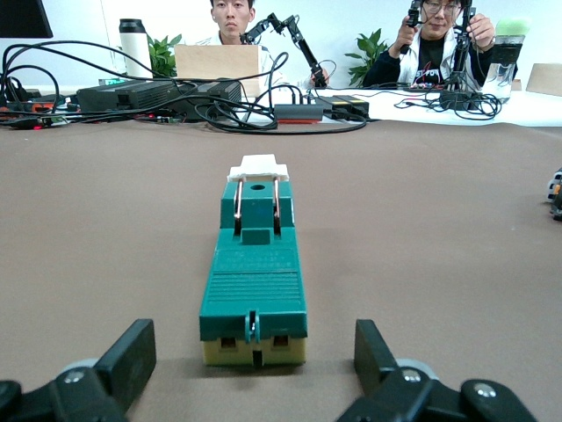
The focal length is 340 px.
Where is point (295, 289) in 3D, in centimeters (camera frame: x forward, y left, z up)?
(14.8, -0.5, -3.2)

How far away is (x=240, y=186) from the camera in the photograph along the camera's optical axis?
0.702 feet

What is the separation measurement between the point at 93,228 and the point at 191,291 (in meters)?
0.12

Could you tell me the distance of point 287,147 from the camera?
471 mm

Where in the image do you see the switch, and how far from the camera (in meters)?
(255, 281), 0.152 meters

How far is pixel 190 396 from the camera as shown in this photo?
0.436 feet

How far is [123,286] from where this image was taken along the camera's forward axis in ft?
0.64

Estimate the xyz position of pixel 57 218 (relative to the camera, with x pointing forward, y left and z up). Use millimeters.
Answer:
(275, 184, -3)

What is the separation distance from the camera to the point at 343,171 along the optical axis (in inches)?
14.87

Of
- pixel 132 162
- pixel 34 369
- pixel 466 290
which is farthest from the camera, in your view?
pixel 132 162

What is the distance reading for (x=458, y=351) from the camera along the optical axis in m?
0.15

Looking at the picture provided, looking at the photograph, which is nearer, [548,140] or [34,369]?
[34,369]

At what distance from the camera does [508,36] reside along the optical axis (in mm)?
841

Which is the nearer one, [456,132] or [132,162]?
[132,162]

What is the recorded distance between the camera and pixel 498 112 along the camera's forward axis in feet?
2.46

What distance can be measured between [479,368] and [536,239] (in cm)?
14.8

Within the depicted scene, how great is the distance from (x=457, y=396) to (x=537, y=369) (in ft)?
0.23

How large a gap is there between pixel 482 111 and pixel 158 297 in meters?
0.84
